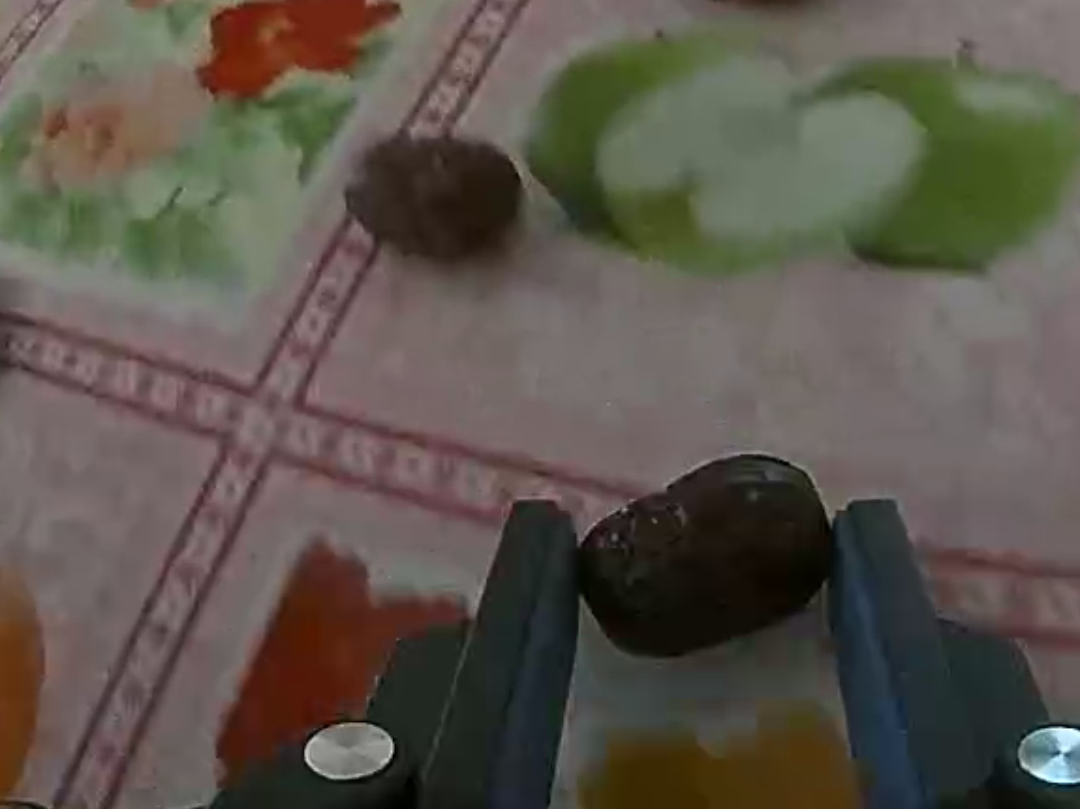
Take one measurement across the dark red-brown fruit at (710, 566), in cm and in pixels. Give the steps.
Physical span ~ 1.8 cm
Endpoints: (669, 483), (746, 637)
Apparent span = sqrt((746 - 669)**2 + (637 - 483)**2) = 172 px
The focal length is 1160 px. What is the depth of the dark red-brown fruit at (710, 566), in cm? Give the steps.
Distance = focal length * physical span / apparent span = 1160 * 1.8 / 172 = 12.1 cm
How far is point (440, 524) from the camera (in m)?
0.144
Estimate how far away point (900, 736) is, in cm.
8.2
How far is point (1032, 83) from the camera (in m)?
0.167
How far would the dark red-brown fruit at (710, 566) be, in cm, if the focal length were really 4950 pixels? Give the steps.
Distance = focal length * physical span / apparent span = 4950 * 1.8 / 172 = 51.8 cm
